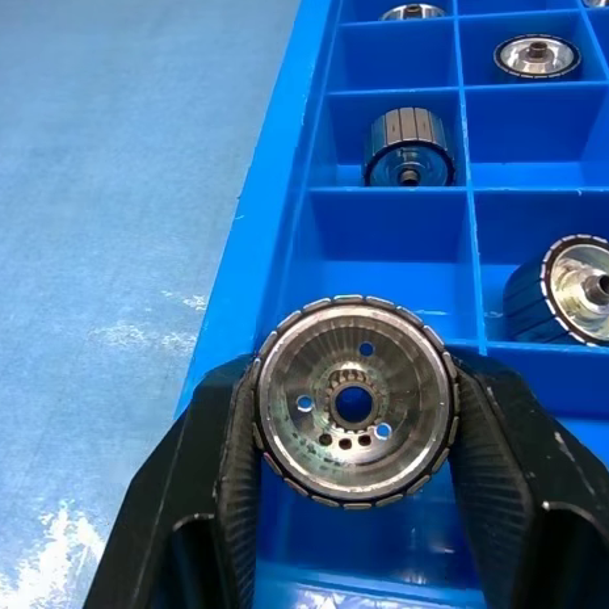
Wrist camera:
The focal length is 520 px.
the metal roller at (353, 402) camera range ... 4 in
